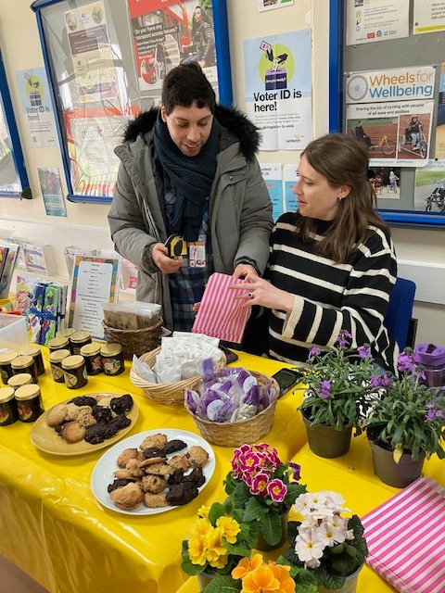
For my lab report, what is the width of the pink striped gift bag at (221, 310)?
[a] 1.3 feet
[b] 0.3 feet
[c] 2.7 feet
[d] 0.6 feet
d
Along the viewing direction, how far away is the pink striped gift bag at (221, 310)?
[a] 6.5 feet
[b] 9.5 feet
a
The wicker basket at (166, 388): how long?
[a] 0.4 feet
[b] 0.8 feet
b
